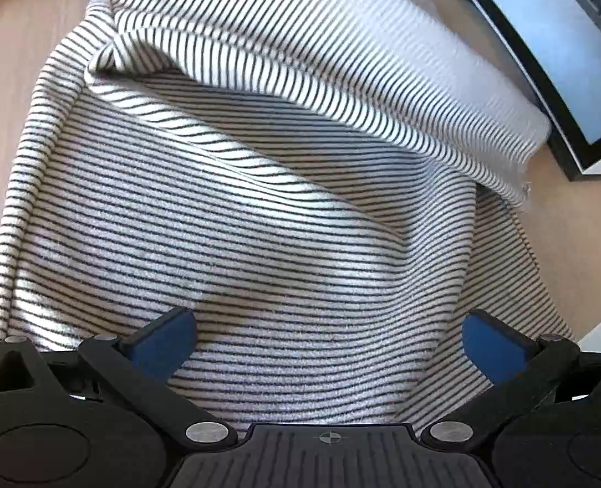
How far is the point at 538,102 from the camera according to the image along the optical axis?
1.234 feet

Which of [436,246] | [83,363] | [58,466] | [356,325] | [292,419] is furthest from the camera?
[436,246]

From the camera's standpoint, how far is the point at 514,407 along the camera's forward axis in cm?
6.7

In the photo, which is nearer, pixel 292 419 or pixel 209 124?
pixel 292 419

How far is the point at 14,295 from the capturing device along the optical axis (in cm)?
12.3

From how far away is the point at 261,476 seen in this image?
2.11 inches

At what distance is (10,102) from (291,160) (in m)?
0.144

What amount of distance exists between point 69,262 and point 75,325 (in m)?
0.024

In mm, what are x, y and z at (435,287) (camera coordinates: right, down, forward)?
(64, 21, 192)

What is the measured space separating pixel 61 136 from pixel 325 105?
121 millimetres

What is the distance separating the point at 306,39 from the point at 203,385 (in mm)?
157

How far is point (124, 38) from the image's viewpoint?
15.4 cm

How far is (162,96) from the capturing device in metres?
0.176

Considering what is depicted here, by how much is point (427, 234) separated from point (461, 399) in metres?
0.088

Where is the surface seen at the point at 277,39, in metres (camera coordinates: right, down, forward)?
(-0.012, -0.095, 0.178)

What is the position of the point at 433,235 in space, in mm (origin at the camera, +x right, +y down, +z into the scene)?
(69, -4, 209)

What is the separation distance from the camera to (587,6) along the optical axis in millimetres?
290

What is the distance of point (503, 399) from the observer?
0.228 feet

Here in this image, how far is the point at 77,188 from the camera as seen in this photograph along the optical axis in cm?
15.1

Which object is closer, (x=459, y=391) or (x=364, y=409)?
(x=364, y=409)

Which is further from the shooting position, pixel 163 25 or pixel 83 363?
pixel 163 25

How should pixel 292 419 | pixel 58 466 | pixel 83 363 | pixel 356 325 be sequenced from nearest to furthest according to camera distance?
pixel 58 466 → pixel 83 363 → pixel 292 419 → pixel 356 325

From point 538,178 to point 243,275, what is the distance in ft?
0.953
